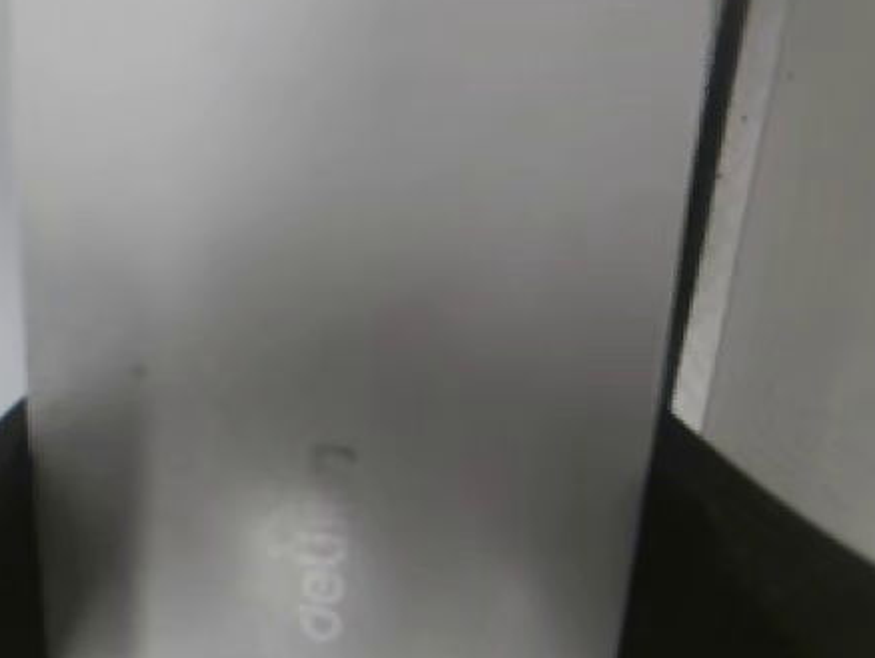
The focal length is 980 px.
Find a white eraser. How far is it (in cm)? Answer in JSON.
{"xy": [352, 295], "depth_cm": 8.9}
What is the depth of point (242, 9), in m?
0.084
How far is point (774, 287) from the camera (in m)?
0.146
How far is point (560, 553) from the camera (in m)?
0.095
